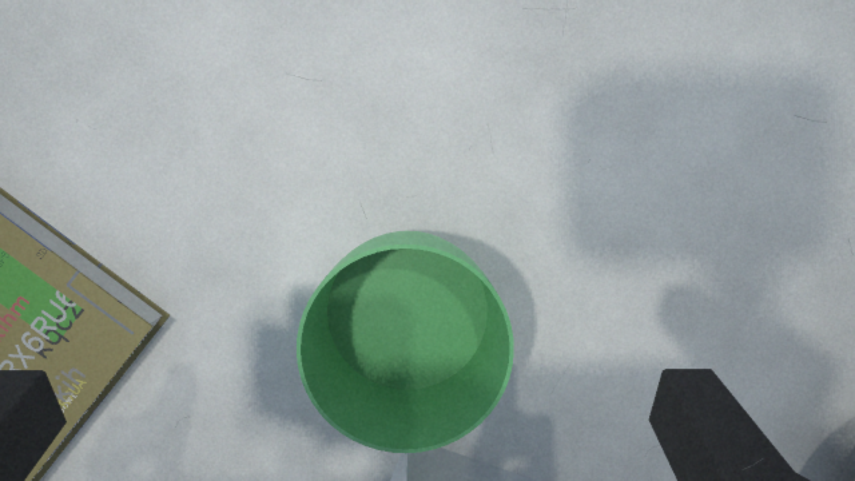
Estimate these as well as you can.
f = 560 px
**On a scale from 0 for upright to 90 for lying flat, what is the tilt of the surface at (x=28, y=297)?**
Around 90°

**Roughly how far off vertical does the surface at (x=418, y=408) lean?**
Around 2°

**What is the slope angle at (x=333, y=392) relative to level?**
Around 89°

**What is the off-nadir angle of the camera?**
Around 8°

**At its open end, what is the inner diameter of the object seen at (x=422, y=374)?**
Around 2.3 inches

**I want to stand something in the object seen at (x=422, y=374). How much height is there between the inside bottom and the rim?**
Around 1.6 inches

